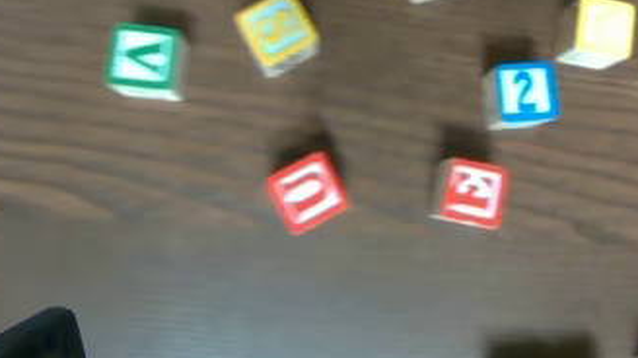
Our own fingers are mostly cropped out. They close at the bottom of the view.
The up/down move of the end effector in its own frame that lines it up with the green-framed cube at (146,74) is 38 millimetres down.
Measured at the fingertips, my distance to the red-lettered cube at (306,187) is 208 millimetres.
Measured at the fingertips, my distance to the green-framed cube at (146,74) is 237 millimetres.
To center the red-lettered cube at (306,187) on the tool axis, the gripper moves 36 millimetres left and 88 millimetres down.
